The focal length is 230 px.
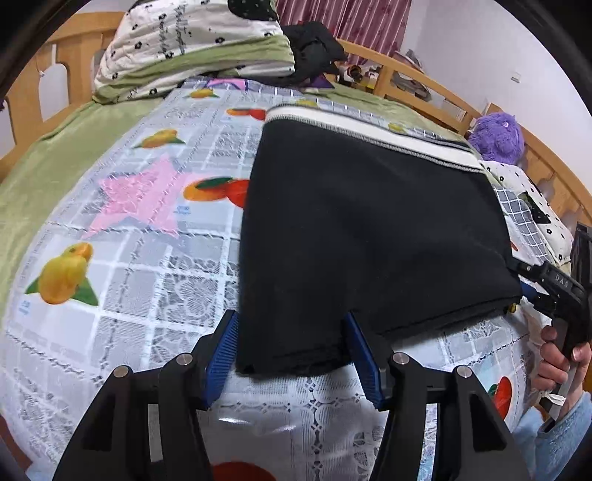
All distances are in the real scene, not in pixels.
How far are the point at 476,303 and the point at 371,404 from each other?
0.371 feet

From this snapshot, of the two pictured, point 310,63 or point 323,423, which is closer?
point 323,423

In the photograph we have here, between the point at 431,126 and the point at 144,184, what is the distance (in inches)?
48.13

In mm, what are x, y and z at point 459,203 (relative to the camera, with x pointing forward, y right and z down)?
(204, 192, -62)

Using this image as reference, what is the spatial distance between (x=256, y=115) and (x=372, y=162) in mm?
262

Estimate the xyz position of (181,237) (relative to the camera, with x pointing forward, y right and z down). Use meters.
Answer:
(0.162, -0.085, -0.016)

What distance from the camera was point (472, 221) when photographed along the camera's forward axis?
192 millimetres

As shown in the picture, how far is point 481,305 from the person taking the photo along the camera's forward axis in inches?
5.38

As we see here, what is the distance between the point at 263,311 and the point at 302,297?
22mm

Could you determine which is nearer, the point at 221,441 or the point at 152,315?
the point at 221,441

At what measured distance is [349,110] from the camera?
49.4cm

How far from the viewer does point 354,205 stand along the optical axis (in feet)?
0.537

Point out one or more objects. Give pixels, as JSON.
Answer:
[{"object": "purple plush", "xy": [497, 137]}]

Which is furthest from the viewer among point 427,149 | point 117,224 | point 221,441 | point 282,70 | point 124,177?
point 282,70

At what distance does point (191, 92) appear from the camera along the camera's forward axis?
1.286 feet

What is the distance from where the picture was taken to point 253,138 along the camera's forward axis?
0.294m

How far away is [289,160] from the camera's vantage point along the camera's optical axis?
7.36 inches

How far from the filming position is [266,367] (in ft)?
0.342
